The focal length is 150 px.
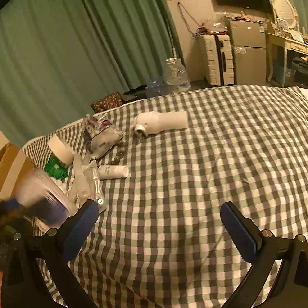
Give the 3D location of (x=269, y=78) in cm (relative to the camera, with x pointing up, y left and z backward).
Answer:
(95.9, -142.0, -120.9)

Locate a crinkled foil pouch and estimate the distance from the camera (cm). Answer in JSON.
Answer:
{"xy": [100, 136], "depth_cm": 26.7}

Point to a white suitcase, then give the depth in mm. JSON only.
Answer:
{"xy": [218, 59], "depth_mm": 1094}

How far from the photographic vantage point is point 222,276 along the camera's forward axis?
0.10m

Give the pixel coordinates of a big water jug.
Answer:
[176,76]

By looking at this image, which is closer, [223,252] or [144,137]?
[223,252]

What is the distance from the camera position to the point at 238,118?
235 millimetres

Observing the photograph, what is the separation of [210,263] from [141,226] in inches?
4.01

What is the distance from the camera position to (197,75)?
1594 mm

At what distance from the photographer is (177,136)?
0.25m

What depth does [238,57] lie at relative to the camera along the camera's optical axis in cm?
100.6

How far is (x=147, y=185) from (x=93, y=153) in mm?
139

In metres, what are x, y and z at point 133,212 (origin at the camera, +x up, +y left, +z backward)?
(-0.083, 0.030, -0.197)

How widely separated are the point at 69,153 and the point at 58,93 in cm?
94.3

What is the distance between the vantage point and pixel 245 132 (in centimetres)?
21.3

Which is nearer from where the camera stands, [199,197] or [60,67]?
[199,197]

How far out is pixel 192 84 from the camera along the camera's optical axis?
1578 mm

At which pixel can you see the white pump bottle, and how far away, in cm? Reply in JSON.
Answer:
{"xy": [160, 123], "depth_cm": 25.6}

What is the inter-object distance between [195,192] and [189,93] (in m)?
0.24

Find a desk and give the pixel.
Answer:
(298, 47)

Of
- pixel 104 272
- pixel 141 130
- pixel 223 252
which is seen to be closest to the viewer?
pixel 223 252

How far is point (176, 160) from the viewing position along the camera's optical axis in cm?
22.4

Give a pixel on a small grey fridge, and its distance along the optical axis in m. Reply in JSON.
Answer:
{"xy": [248, 51], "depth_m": 0.924}
